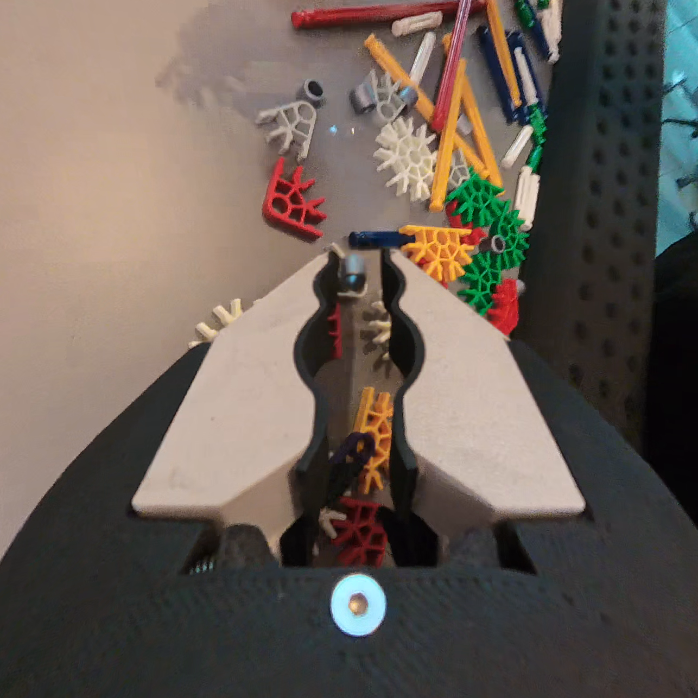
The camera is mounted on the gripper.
(1) Tell me the distance from the viewpoint to point (63, 159). In cm, please. Leave out the unit.
Solution: 12.8
(2) What's the depth to point (171, 16)? In cm, please. Leave out the unit.
Solution: 14.5
(3) At what distance from the camera does point (346, 26) appear? In cm, please. Leave out the unit.
Solution: 18.1
(4) Distance from camera to point (226, 365): does it exceed 7 cm? Answer yes or no.
Solution: Yes
(5) How far is it from point (63, 159) over to point (171, 16)? In cm, please. Leave out the unit.
Solution: 6.7
(6) Tell me the distance between the camera and point (52, 431). In cm, please. Leave out the unit.
Solution: 12.6
